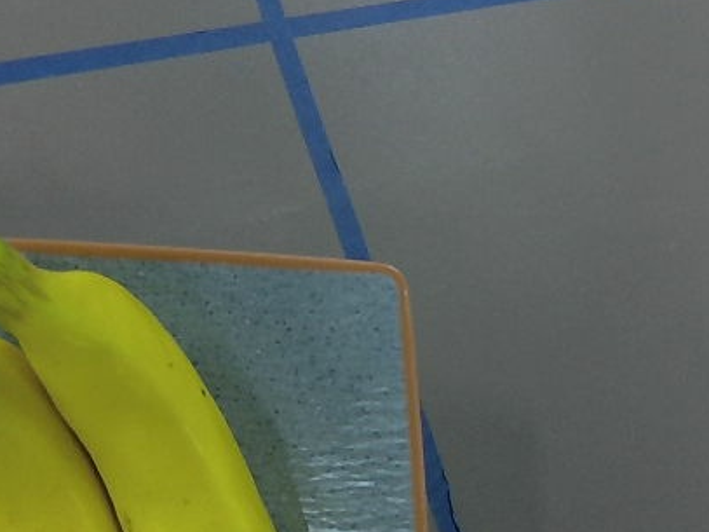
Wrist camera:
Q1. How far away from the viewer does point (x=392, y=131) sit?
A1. 35.2 centimeters

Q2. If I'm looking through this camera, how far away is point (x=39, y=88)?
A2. 32.3 centimeters

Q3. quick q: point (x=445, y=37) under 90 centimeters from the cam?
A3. yep

